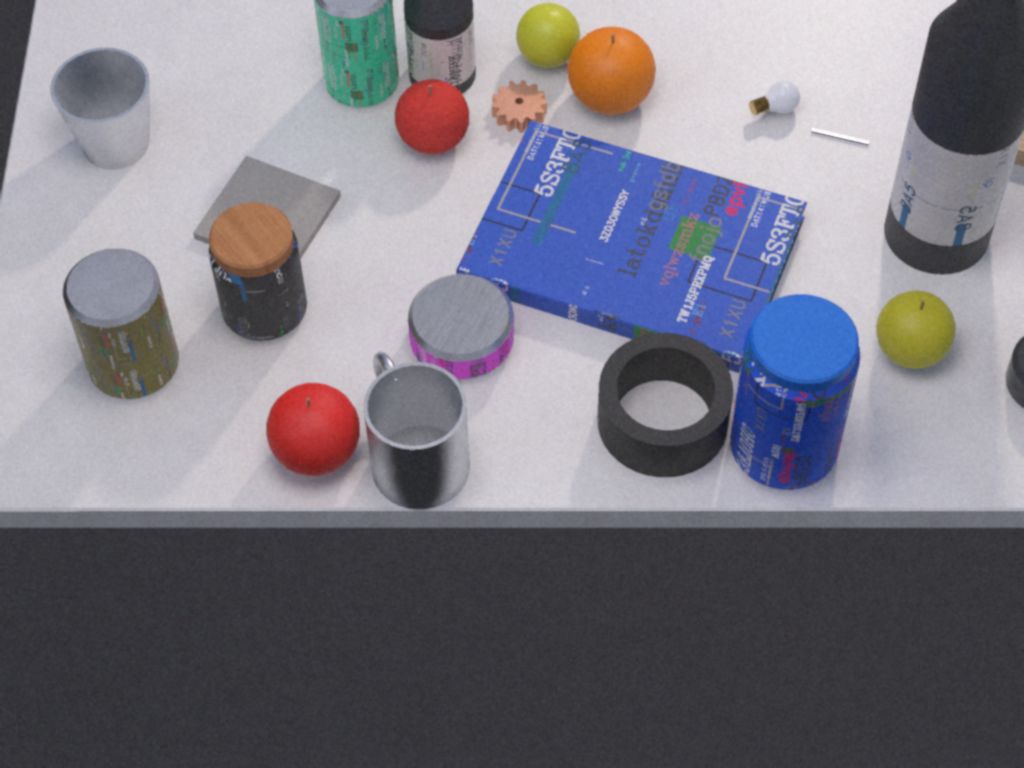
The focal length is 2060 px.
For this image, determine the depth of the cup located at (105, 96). about 1.78 m
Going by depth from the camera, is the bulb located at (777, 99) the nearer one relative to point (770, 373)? no
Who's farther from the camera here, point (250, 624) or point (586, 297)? point (250, 624)
